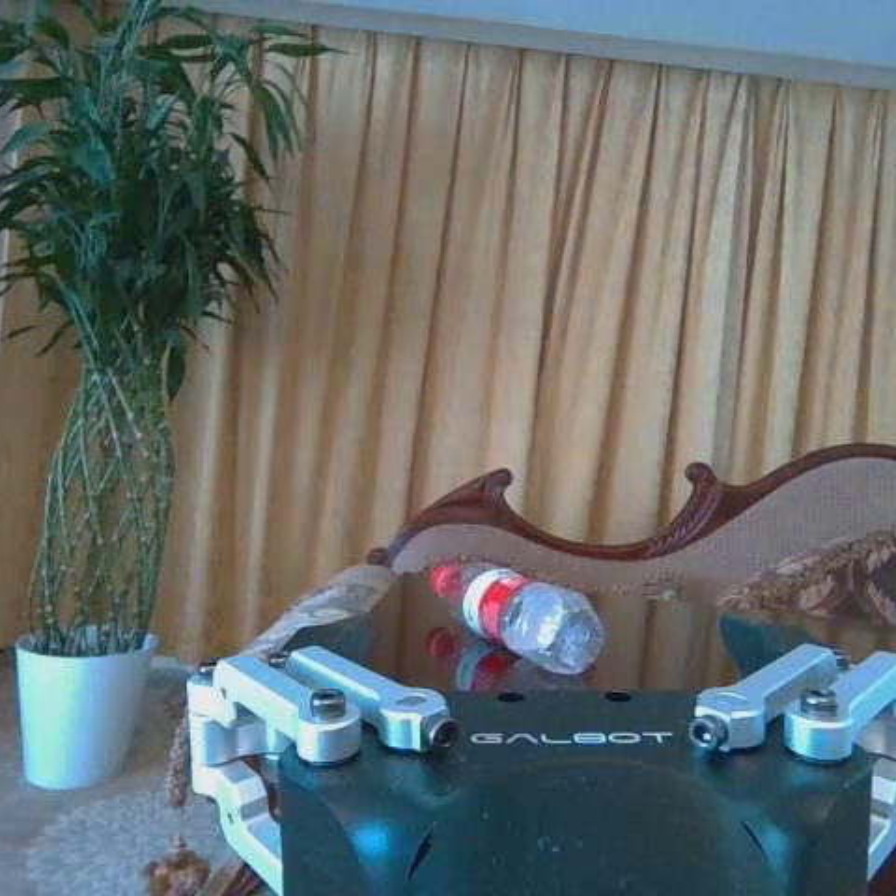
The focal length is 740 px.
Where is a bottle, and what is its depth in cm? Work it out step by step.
Position in the image: (547, 624)
Edges: (504, 645), (526, 579)
Size in pixels = sqrt((526 - 504)**2 + (645 - 579)**2) = 70 px
True size ~ 5.5 cm
Depth = focal length * true size / size in pixels = 740 * 5.5 / 70 = 58.1 cm
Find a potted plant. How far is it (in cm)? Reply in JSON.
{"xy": [120, 196], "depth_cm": 175.5}
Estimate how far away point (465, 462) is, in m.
2.606
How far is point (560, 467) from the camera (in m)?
2.609
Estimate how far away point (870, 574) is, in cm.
179.8
